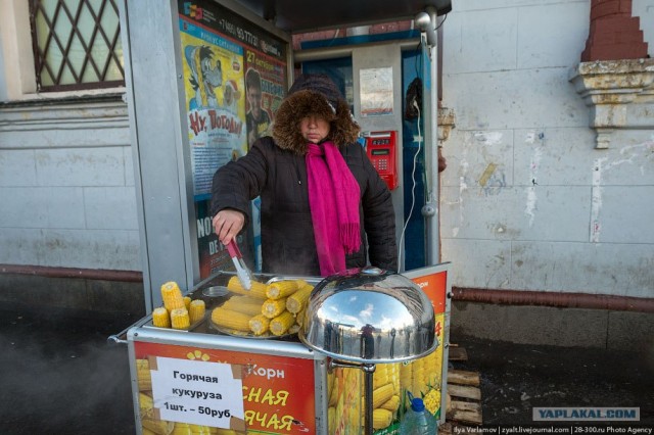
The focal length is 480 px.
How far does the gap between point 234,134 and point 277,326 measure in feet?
4.63

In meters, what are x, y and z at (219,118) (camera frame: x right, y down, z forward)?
(-0.54, -0.50, 2.39)

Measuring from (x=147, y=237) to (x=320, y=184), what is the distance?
2.69 feet

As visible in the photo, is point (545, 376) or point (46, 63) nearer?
point (545, 376)

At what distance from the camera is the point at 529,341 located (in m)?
4.07

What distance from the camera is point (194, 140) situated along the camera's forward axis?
213 centimetres

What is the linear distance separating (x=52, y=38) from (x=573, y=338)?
576 centimetres

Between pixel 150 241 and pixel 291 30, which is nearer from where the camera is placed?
pixel 150 241

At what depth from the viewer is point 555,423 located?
3.08m

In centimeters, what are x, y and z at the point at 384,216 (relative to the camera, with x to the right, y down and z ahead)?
(31, 0, 258)

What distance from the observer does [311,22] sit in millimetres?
3246

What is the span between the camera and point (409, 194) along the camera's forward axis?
3789mm

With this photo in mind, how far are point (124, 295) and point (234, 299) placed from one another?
368cm

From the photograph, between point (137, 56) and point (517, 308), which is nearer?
point (137, 56)

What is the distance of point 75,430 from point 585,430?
127 inches

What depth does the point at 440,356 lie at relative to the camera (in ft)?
8.12

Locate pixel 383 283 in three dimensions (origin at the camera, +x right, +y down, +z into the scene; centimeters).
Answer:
(16, 18, 130)

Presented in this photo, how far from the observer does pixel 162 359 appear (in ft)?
4.92

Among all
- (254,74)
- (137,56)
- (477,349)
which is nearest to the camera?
(137,56)

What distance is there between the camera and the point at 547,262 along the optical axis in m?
3.96

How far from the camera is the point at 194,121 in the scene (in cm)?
214

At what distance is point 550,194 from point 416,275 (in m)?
2.18

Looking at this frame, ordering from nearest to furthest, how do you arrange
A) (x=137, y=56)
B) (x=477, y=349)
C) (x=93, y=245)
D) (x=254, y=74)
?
(x=137, y=56) < (x=254, y=74) < (x=477, y=349) < (x=93, y=245)
